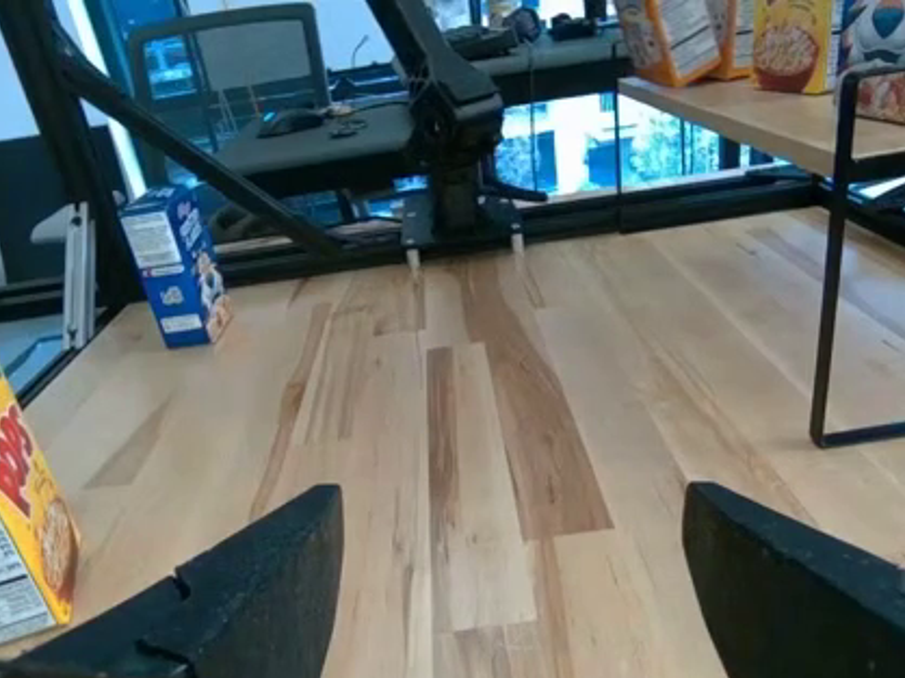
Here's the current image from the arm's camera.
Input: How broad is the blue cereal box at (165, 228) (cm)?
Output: 6.3 centimeters
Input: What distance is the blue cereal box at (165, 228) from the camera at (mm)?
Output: 554 millimeters
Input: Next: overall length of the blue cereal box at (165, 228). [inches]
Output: 5.0 inches
